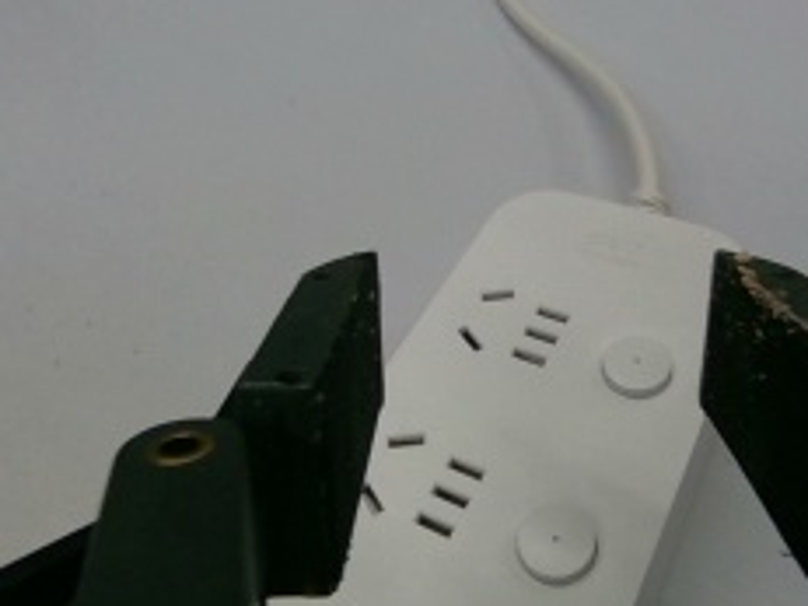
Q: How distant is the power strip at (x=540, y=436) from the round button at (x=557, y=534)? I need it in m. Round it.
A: Just about 0.02 metres.
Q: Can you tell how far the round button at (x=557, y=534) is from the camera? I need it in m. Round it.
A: I'd say 0.14 metres.
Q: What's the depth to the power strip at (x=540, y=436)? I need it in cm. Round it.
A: 15 centimetres or so.
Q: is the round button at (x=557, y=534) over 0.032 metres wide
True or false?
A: False
